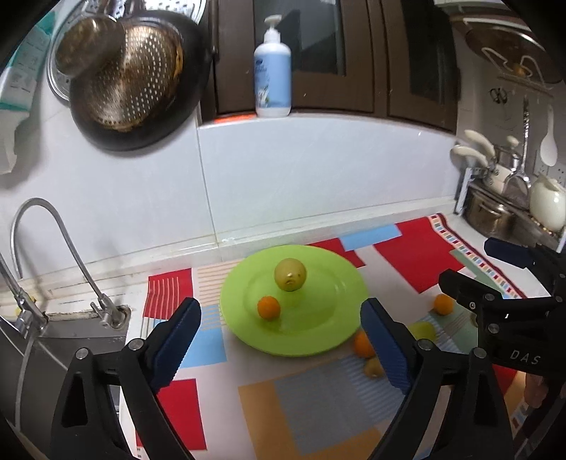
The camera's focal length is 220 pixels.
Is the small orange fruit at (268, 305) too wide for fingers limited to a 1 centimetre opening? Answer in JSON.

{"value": true}

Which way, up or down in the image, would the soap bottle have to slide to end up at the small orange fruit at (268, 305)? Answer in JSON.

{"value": "down"}

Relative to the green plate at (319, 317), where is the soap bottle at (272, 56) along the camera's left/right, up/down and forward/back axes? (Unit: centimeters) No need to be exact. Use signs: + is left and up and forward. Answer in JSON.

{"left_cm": 7, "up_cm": 39, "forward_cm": -4}

